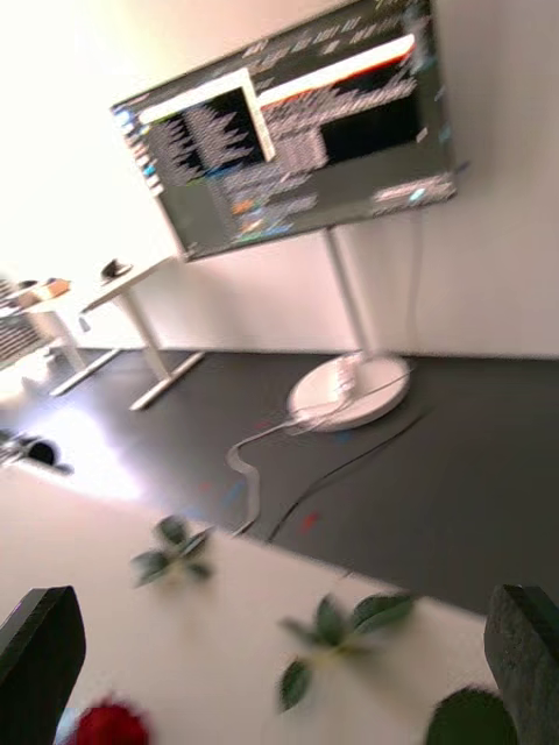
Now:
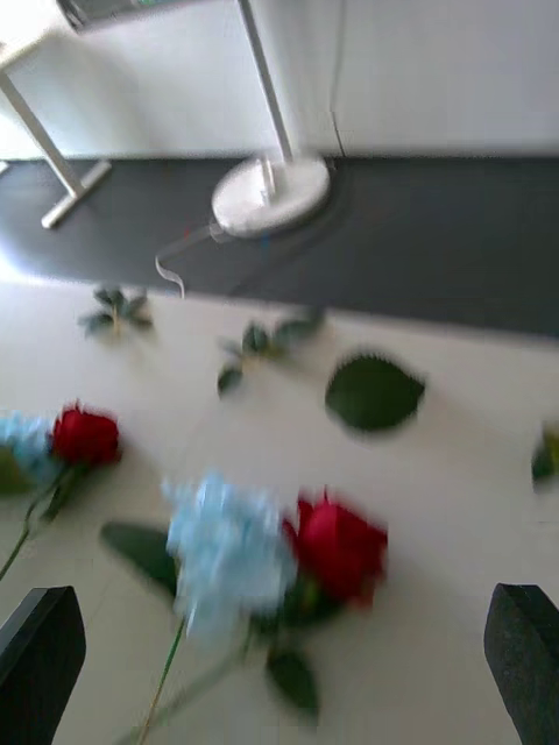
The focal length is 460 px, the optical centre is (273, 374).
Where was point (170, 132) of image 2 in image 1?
[259, 331]
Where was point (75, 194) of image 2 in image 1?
[167, 380]
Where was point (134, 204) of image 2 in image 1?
[219, 392]
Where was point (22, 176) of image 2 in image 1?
[126, 362]
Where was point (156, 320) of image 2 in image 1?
[217, 571]
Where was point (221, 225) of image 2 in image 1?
[299, 421]
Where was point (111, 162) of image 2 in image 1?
[205, 353]
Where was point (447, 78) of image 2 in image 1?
[525, 294]
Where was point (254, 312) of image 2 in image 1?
[330, 580]
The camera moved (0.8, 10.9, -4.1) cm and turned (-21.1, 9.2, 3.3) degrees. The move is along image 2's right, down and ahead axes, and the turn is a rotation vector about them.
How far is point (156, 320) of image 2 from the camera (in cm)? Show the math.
Match in image 1: (217, 571)
Lens distortion: small
With the camera's turn undone = (217, 571) rotated by (21.1, -9.2, -3.3) degrees = (153, 398)
Disparity in y = 398 - 320 = 78 px
Pixels from centre = 398 - 374 = 24 px
Depth = (focal length * move down - pixels from centre * move ahead) / disparity = (460 * 10.9 - 24 * (-4.1)) / 78 = (5014 - (-98.4)) / 78 = 5112.4 / 78 = 65.5 cm
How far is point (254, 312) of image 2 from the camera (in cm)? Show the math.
Match in image 1: (330, 580)
Lens distortion: small
With the camera's turn undone = (330, 580) rotated by (21.1, -9.2, -3.3) degrees = (259, 396)
Disparity in y = 396 - 312 = 84 px
Pixels from centre = 396 - 374 = 22 px
Depth = (focal length * move down - pixels from centre * move ahead) / disparity = (460 * 10.9 - 22 * (-4.1)) / 84 = (5014 - (-90.2)) / 84 = 5104.2 / 84 = 60.8 cm
